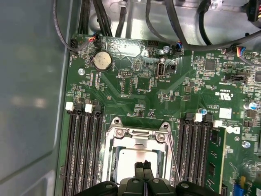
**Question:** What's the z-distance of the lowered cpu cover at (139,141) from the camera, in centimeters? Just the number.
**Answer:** 17.6

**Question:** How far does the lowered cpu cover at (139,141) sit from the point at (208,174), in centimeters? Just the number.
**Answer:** 8.1

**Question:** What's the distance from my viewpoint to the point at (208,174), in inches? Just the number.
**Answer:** 6.7

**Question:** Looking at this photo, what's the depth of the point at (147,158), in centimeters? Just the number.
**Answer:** 17.3

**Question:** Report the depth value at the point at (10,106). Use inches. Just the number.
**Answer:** 4.3

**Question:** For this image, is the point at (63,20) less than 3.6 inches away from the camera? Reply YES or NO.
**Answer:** NO

